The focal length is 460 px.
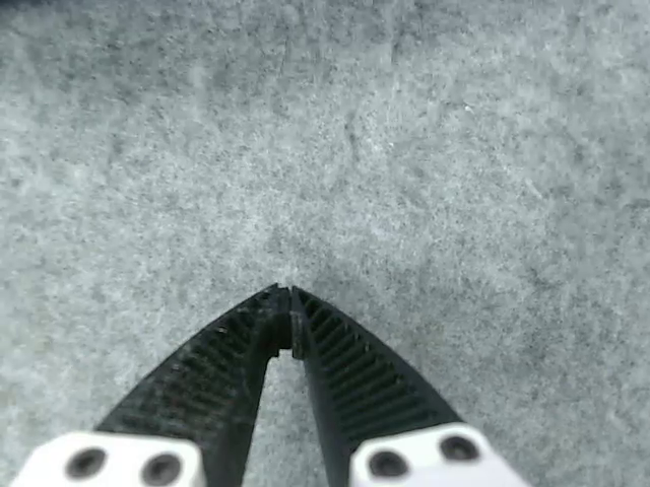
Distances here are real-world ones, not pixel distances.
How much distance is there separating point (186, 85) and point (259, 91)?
23 mm

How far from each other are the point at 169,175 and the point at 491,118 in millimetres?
101

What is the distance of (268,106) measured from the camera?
14.4 cm

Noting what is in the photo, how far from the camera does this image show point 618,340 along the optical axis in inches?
5.39

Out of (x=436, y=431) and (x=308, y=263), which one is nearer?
(x=436, y=431)

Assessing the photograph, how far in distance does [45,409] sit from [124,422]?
0.071 meters

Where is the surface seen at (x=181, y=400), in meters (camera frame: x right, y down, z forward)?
(-0.027, 0.032, 0.090)

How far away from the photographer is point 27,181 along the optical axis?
143mm

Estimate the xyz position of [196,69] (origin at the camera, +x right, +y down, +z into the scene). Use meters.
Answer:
(-0.039, -0.053, 0.146)

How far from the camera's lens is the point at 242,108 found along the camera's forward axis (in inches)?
5.67

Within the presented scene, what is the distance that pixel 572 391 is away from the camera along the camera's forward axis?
0.136 meters

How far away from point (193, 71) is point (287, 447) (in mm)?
118

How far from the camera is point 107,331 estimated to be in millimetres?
138

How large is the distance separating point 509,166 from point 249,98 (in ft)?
0.272

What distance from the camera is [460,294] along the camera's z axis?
0.458 feet

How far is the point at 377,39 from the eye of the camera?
14.5 cm

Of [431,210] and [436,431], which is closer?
[436,431]

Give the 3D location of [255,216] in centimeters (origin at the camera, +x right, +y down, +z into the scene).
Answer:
(-2.0, -0.7, 14.1)

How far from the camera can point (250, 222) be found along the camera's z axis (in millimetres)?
141

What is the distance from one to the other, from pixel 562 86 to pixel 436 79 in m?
0.039
